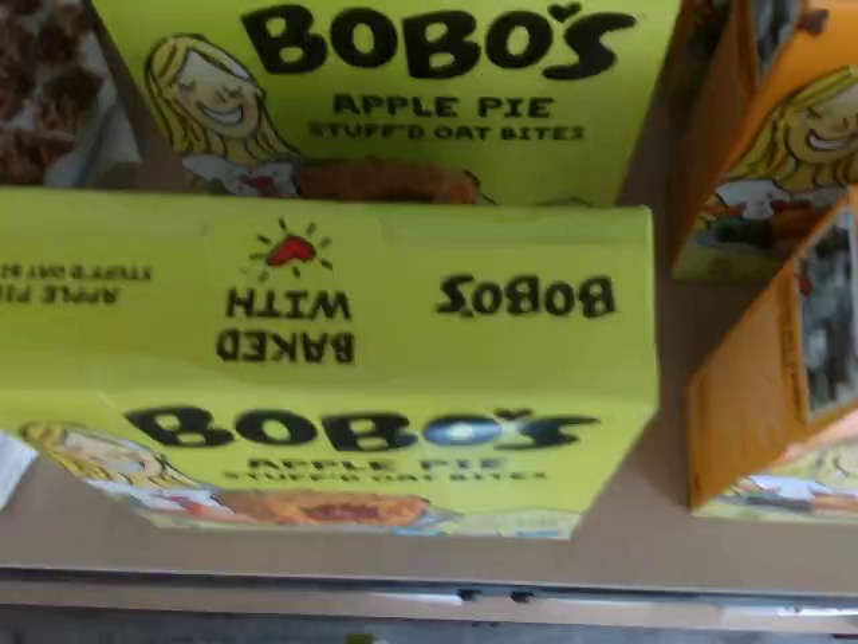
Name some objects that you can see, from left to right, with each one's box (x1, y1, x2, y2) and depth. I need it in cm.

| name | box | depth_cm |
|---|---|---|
| orange snack box | [670, 0, 858, 279] | 25.4 |
| orange snack box | [686, 188, 858, 521] | 22.2 |

